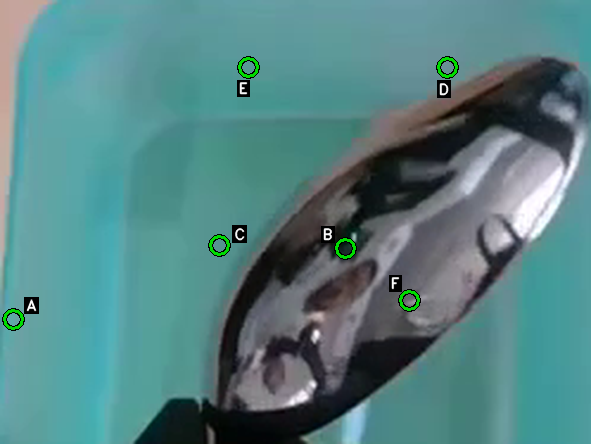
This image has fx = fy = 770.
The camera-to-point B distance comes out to 92 mm.
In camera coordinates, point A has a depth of 230 mm.
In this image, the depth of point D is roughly 238 mm.
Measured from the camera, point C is 232 mm away.
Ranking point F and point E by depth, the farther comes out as point E.
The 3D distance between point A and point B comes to 169 mm.
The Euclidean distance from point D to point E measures 57 mm.
